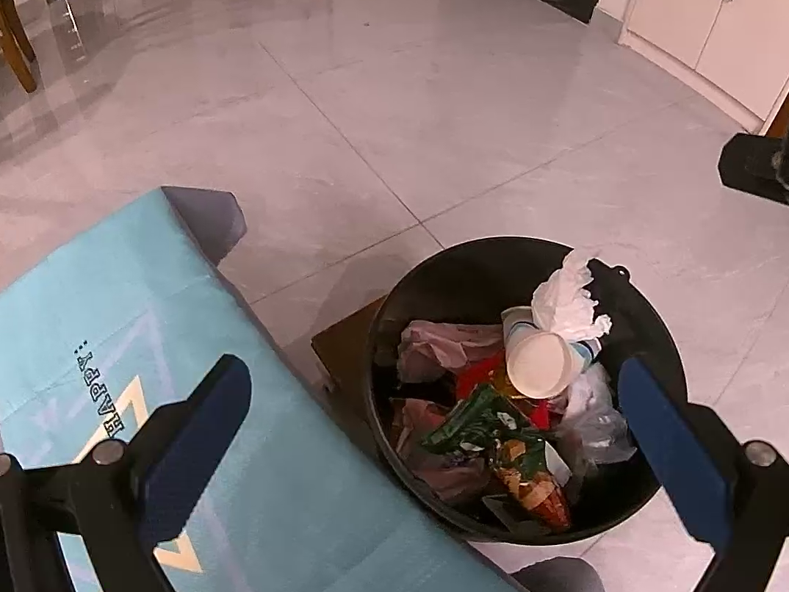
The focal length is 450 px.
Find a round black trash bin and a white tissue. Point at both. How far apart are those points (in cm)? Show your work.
Round black trash bin: at (469, 281), depth: about 33.6 cm
White tissue: at (563, 305), depth: about 30.6 cm
Gap across the image: about 6.6 cm
Depth gap = 33.6 - 30.6 = 3.0 cm
Total distance = sqrt(gap across the image^2 + depth gap^2) = sqrt(6.6^2 + 3.0^2) = 7.2 cm
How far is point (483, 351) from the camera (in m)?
0.34
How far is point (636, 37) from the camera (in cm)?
141.8
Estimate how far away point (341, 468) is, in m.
0.24
